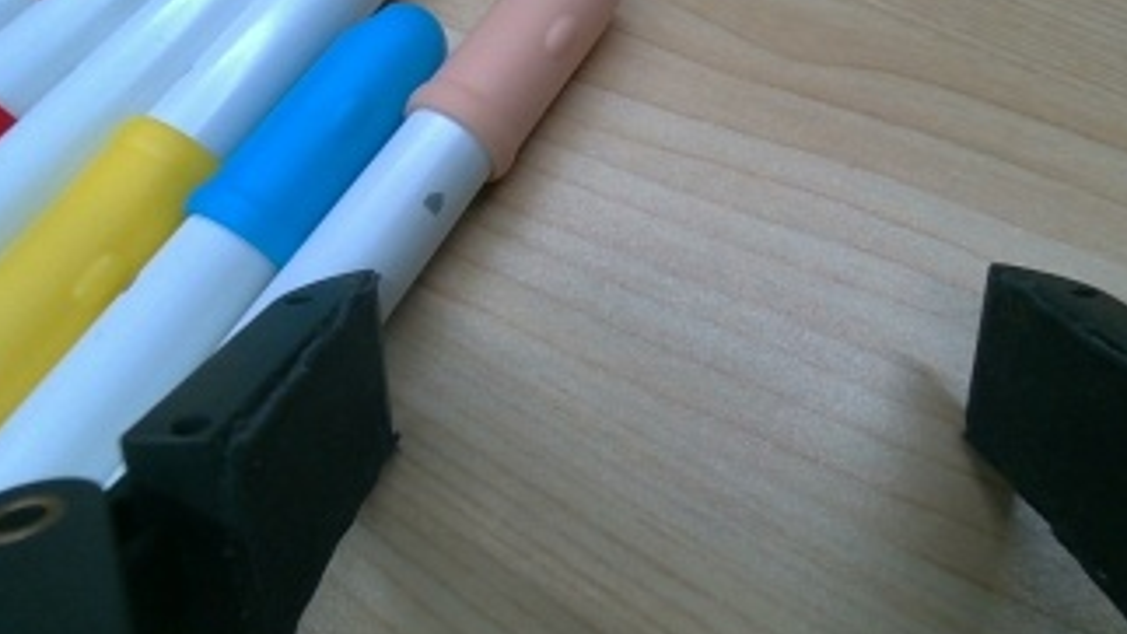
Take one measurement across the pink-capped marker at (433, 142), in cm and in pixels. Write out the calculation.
Actual size: about 1.3 cm
Edges: (407, 122), (482, 180)
Apparent size = sqrt((482 - 407)^2 + (180 - 122)^2) = 95 px
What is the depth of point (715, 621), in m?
0.090
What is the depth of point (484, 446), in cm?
10.0
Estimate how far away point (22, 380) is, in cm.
7.8
